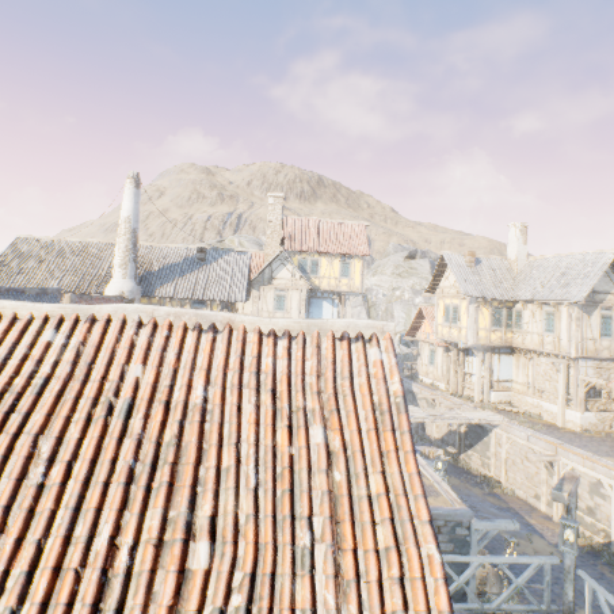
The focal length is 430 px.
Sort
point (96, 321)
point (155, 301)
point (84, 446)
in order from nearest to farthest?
point (84, 446) → point (96, 321) → point (155, 301)

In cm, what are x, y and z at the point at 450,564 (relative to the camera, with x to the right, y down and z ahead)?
(438, 787, 1434)

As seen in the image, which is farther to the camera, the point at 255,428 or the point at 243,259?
the point at 243,259

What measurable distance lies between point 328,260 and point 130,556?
31.4m

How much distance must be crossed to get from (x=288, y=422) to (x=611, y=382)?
23.0 m

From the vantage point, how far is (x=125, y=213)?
2124 centimetres

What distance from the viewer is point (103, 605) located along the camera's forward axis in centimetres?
348

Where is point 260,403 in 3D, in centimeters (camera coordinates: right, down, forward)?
(-52, 103, 482)

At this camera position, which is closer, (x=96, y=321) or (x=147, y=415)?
(x=147, y=415)

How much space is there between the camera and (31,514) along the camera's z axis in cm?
381

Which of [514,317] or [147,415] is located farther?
[514,317]

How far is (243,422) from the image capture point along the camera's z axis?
183 inches

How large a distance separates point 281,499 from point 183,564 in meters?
0.96

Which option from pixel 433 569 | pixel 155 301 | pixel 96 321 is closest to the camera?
pixel 433 569

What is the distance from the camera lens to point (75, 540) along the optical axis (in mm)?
3726

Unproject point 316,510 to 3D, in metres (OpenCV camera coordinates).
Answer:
(0.07, 1.84, 4.15)

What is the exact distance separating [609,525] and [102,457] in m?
22.1

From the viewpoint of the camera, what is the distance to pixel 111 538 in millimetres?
3734

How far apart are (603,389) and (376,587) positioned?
89.0ft

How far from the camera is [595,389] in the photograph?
25406 mm

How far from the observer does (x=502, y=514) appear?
21.8 m

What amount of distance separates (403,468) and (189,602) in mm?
2224

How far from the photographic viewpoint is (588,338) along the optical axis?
2491 centimetres
